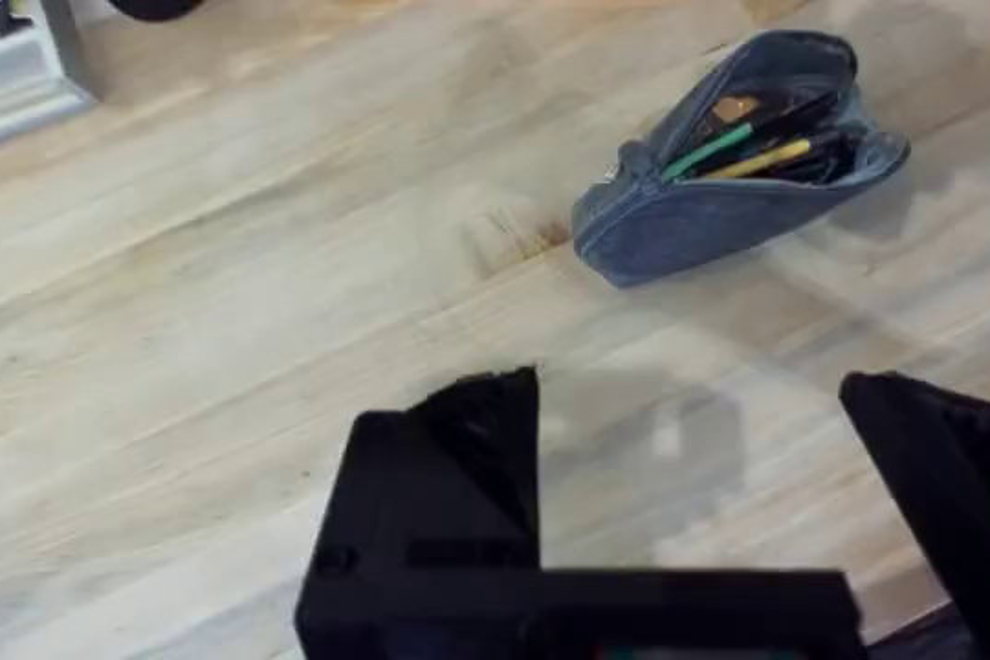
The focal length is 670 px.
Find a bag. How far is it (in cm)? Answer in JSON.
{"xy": [693, 219], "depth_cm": 44.1}
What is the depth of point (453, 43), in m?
0.53
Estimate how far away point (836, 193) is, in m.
0.44
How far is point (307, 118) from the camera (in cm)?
51.7
